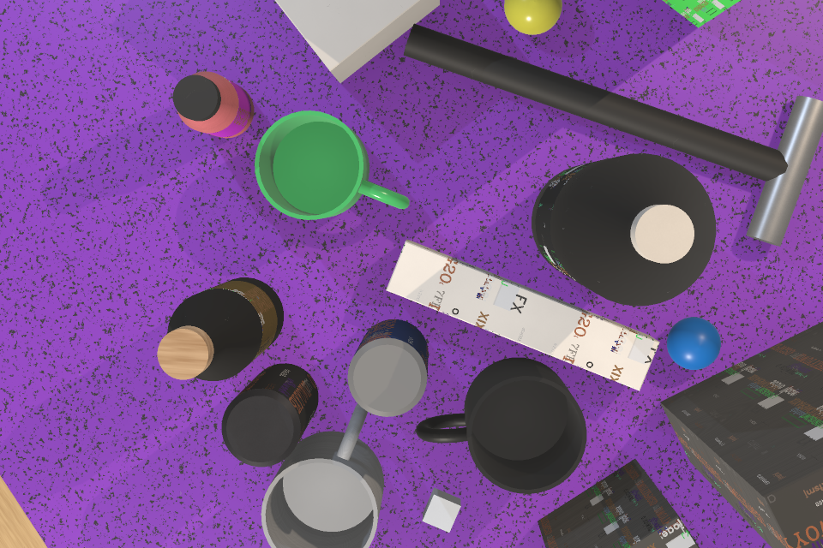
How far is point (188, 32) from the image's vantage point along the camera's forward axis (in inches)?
36.48

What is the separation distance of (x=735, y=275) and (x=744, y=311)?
0.094ft

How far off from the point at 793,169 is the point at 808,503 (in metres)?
0.334

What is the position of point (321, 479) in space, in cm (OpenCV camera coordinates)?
(-6.9, 15.9, 94.2)

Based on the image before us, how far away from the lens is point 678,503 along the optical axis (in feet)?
3.088

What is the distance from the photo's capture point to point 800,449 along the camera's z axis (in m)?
0.682

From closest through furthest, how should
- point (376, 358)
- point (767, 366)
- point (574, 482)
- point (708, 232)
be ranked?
point (708, 232), point (376, 358), point (767, 366), point (574, 482)

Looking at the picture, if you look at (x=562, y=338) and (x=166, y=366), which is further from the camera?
(x=562, y=338)

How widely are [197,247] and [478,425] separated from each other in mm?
257

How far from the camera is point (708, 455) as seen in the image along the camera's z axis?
0.794 meters

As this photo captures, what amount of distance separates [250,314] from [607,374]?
10.64 inches

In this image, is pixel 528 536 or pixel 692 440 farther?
pixel 528 536

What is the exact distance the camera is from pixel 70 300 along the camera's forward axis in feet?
3.089

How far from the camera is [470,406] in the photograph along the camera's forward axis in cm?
87.1

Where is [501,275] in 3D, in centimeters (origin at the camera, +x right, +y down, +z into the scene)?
(6.9, 0.1, 93.3)

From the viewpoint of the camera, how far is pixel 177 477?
37.34 inches

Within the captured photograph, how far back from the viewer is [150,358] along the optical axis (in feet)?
3.094
